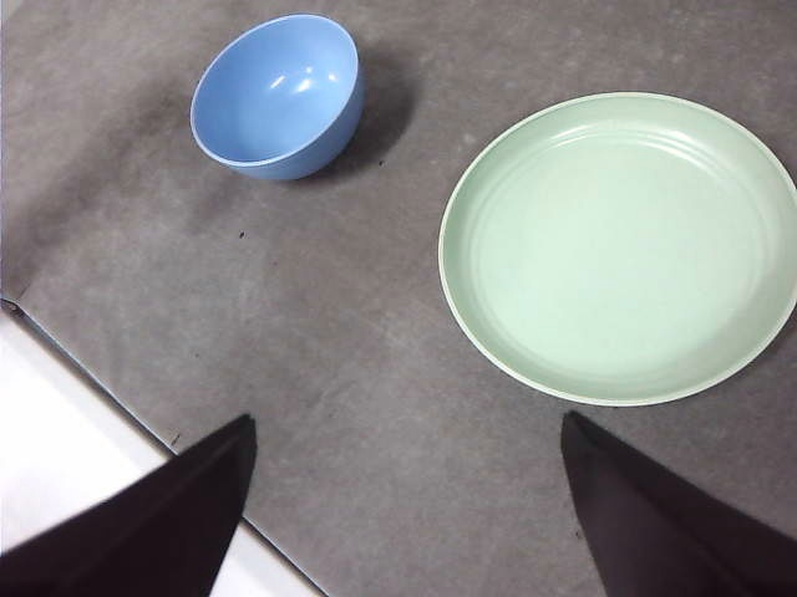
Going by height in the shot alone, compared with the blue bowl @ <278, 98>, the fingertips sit lower.
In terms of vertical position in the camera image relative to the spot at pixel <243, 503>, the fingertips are further up.
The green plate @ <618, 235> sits 0.35 m from the camera.
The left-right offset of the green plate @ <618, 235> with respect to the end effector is 0.13 m to the right.
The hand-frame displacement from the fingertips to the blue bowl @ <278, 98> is 0.11 m to the left, 0.06 m up and 0.39 m forward.
